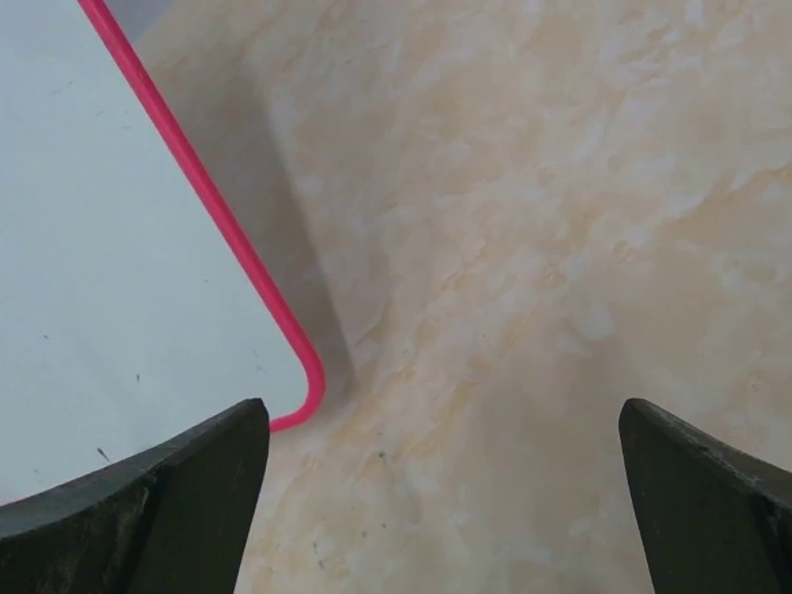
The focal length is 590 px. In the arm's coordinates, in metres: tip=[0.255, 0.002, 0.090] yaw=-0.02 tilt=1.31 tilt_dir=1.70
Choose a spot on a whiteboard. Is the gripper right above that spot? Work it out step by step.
Whiteboard: at (90, 322)
Going straight down, the gripper lands at: (556, 461)
Offset right in the picture ≈ -0.172 m
Offset up in the picture ≈ 0.061 m
Picture right, in the arm's axes = (cos(yaw), sin(yaw)) = (cos(-0.02), sin(-0.02)) = (1.000, -0.020)
Picture up, in the arm's axes = (-sin(yaw), cos(yaw)) = (0.020, 1.000)
Move = offset right × picture right + offset up × picture up = -0.172 × (1.000, -0.020) + 0.061 × (0.020, 1.000) = (-0.171, 0.064) m
Goal = tip + move = (0.255, 0.002) + (-0.171, 0.064) = (0.084, 0.066) m
Distance to move = √((-0.171)² + 0.064²) = 0.183 m
Lined up (within 0.02 m)? 0.183 ≥ 0.02, so no
